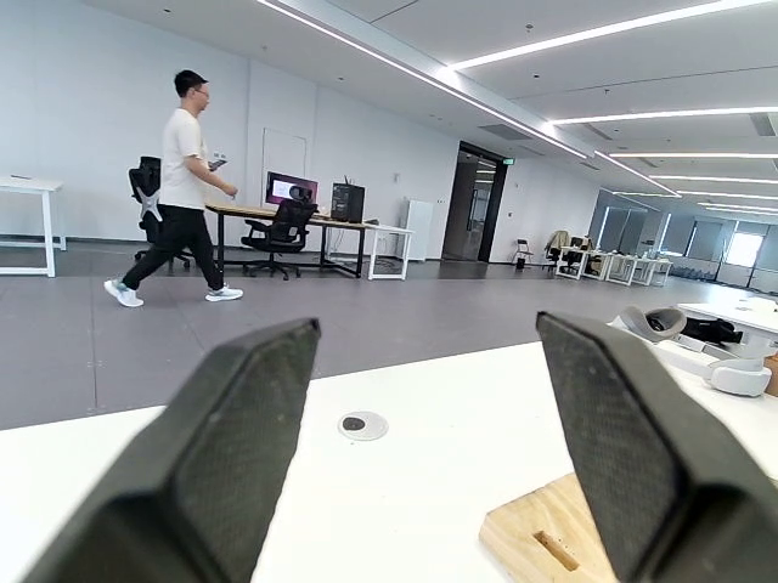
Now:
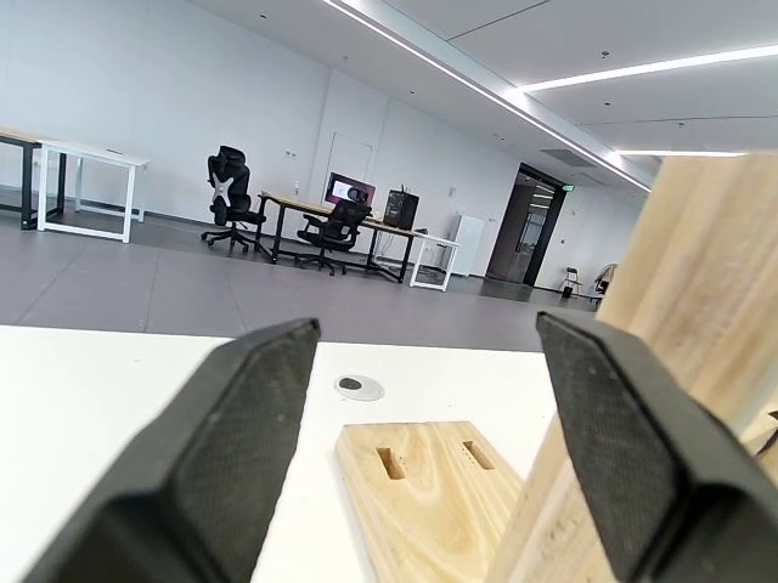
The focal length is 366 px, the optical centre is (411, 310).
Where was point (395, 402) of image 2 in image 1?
[401, 434]
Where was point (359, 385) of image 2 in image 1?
[362, 423]
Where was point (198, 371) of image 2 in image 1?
on the gripper
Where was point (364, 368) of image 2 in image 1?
[362, 404]
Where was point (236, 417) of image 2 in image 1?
on the gripper
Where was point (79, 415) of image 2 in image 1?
hidden
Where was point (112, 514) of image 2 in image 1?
on the gripper
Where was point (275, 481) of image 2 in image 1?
on the gripper
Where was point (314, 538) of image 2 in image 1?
out of view
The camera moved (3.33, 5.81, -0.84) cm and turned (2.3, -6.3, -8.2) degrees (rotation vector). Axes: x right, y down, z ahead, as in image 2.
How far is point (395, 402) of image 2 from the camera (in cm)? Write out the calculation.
Match in image 1: (401, 434)
Lens distortion: small
Without the rotation = (401, 434) rotated by (-2.3, 6.3, 8.2) degrees = (422, 451)
Parallax in y = 451 - 402 = 49 px
Pixels from centre = 451 - 310 = 141 px
Depth = (focal length * move down - pixels from centre * move ahead) / parallax = (366 * 5.81 - 141 * (-0.84)) / 49 = (2126.46 - (-118.44)) / 49 = 2244.9 / 49 = 45.8 cm
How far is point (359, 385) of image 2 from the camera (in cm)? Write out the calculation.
Match in image 1: (362, 423)
Lens distortion: small
Without the rotation = (362, 423) rotated by (-2.3, 6.3, 8.2) degrees = (385, 433)
Parallax in y = 433 - 385 = 48 px
Pixels from centre = 433 - 310 = 123 px
Depth = (focal length * move down - pixels from centre * move ahead) / parallax = (366 * 5.81 - 123 * (-0.84)) / 48 = (2126.46 - (-103.32)) / 48 = 2229.78 / 48 = 46.5 cm
